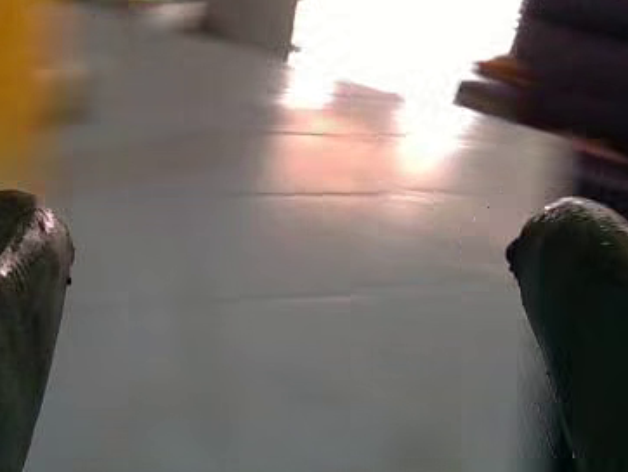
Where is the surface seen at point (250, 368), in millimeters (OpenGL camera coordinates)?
(-24, -49, -265)

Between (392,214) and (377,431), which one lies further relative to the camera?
(392,214)

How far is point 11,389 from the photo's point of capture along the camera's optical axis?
2.91 inches

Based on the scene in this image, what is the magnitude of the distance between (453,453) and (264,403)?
67mm

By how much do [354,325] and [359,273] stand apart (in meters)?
0.052

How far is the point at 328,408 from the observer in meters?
0.256

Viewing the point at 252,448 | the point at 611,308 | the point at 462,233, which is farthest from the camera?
the point at 462,233

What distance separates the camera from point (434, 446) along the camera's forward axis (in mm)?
253

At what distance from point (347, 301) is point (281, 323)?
0.142ft

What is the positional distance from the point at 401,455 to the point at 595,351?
0.560 feet

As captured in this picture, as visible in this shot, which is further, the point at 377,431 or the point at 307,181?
the point at 307,181

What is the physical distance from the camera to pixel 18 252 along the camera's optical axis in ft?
0.253

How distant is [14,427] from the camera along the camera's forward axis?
0.255 ft

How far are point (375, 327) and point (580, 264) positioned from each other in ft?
0.748

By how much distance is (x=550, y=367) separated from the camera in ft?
0.318

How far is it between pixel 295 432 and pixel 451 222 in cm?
24.9

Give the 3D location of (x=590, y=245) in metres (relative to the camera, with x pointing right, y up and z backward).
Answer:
(0.034, -0.001, -0.091)

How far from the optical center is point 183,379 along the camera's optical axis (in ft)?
0.816

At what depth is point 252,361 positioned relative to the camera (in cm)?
27.0

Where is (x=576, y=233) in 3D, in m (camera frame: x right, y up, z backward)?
(0.034, 0.000, -0.095)

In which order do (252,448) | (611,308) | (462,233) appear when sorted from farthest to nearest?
(462,233) → (252,448) → (611,308)

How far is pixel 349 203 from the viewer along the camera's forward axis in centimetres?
44.6

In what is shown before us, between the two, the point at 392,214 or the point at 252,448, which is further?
the point at 392,214
